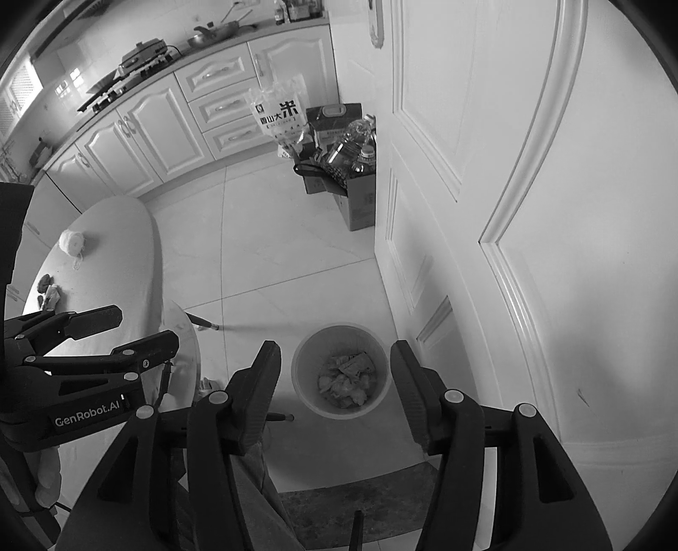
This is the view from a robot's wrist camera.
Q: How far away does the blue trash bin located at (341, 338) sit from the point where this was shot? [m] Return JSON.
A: {"result_m": 0.751}
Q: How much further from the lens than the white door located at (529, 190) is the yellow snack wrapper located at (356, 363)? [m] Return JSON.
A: {"result_m": 0.648}
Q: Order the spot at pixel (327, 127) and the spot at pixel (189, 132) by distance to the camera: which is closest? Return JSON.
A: {"result": "spot at pixel (327, 127)"}
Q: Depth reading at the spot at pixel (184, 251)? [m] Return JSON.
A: {"result_m": 1.220}
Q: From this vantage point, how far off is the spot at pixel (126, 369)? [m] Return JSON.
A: {"result_m": 0.098}
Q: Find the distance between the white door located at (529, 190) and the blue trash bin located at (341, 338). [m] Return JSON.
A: {"result_m": 0.650}
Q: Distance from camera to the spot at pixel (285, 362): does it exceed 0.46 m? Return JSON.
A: {"result": true}
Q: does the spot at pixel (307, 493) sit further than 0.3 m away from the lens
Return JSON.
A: {"result": true}
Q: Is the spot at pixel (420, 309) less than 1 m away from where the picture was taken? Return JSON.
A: {"result": true}
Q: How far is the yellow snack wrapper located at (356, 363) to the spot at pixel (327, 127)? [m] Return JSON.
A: {"result_m": 0.976}
